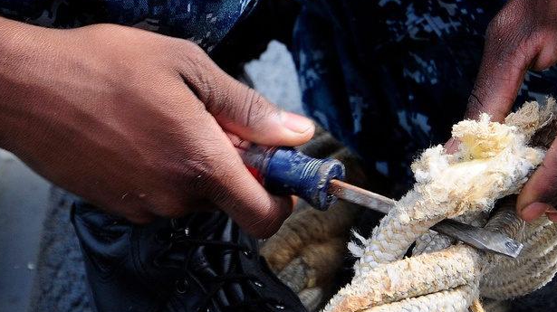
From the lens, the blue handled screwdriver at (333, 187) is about 0.65 m away.
